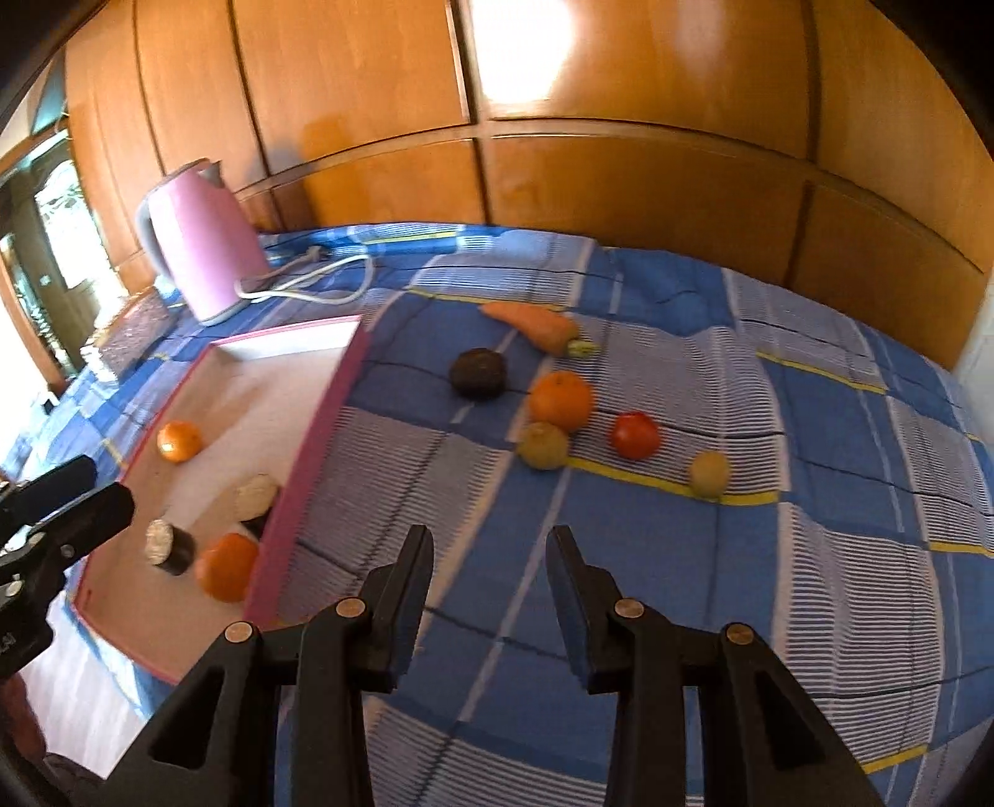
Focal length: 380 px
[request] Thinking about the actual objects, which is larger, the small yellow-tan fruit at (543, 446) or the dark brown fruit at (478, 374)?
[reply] dark brown fruit
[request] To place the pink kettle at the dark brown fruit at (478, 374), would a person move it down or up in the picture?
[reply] down
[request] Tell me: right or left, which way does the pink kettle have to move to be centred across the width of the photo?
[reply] right
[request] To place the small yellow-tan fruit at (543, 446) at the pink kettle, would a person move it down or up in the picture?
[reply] up
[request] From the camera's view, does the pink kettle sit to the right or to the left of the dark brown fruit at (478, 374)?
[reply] left
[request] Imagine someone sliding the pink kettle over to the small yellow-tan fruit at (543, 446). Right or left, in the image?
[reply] right
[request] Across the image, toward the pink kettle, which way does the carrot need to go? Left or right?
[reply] left
